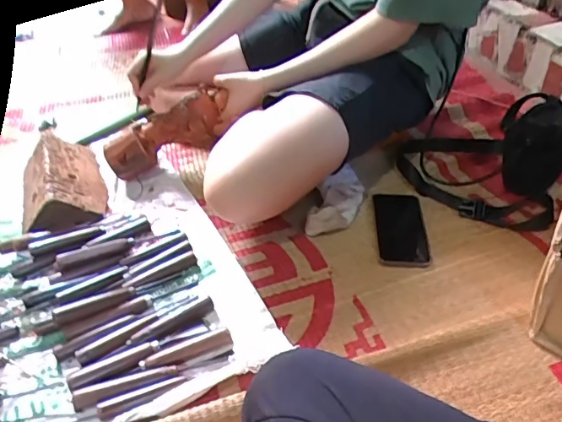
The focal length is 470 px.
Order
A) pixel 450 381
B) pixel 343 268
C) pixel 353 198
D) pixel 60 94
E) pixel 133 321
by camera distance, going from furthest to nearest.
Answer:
pixel 60 94
pixel 353 198
pixel 343 268
pixel 133 321
pixel 450 381

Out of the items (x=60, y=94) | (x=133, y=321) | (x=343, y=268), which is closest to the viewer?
(x=133, y=321)

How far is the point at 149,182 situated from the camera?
0.818 m

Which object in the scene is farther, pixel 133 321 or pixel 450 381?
pixel 133 321

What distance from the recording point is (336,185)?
2.438 ft

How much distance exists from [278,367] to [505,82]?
85.7cm

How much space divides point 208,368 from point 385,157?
0.504 meters

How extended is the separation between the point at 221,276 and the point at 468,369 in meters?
0.346

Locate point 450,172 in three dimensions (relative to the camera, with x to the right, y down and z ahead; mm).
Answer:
(309, -70, 856)

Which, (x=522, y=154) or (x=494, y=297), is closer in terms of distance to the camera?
(x=494, y=297)

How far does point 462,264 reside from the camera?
0.684 metres

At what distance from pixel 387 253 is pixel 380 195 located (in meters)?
0.101

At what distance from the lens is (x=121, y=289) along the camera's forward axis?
24.77 inches

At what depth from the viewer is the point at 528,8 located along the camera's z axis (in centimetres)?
103.7

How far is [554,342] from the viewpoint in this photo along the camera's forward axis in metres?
0.579

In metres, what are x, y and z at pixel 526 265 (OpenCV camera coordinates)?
(0.352, 0.078, 0.672)

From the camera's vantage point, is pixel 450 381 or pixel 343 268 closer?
pixel 450 381

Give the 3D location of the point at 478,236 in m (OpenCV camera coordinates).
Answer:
(0.307, 0.040, 0.726)

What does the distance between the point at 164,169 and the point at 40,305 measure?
1.046 feet

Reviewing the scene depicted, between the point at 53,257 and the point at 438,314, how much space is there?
549mm

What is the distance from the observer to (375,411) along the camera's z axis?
1.317 ft

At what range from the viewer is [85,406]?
52.9 centimetres

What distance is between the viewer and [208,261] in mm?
694
